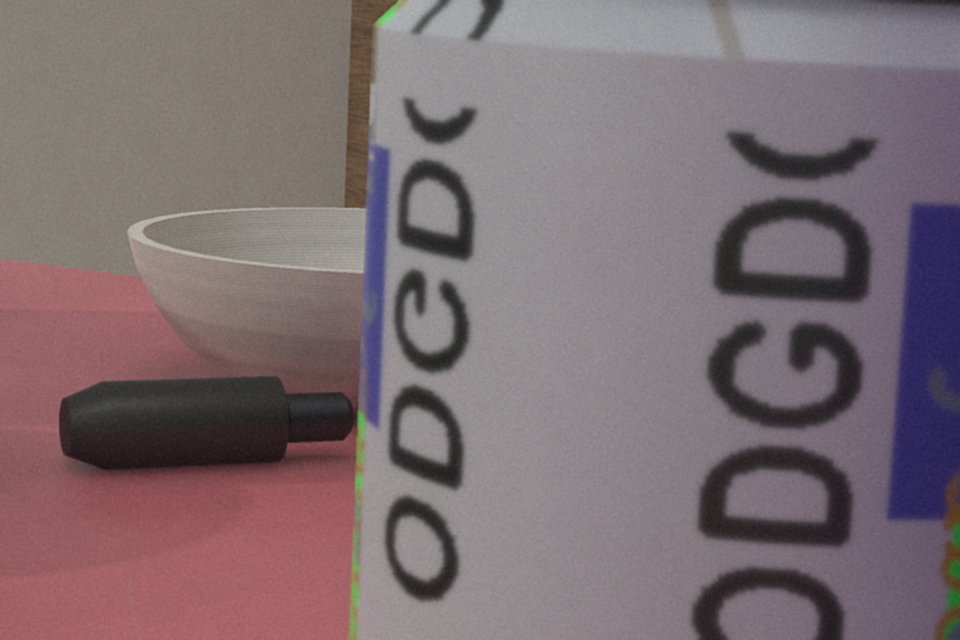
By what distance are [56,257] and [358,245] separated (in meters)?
3.545

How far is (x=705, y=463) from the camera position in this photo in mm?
197

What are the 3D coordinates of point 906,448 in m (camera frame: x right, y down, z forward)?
(0.037, 0.011, 0.196)

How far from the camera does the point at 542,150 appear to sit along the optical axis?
20.0 cm

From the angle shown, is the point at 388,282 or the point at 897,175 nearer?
the point at 897,175

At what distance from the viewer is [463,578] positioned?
0.692ft

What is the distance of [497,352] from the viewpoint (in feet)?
0.674

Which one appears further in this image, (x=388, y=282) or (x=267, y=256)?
(x=267, y=256)

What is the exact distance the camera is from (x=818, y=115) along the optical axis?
191 mm

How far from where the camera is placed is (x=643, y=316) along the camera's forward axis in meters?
0.197

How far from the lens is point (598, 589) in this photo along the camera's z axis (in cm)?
20.2

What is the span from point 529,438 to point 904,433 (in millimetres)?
33

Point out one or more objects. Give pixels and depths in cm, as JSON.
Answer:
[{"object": "plug", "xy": [196, 421], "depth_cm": 40.4}]

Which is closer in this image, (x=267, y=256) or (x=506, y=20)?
(x=506, y=20)

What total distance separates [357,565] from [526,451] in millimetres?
36

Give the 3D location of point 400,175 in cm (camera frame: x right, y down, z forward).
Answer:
(-0.8, -1.4, 21.6)

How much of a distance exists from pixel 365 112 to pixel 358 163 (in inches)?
3.93

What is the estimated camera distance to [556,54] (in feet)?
0.649
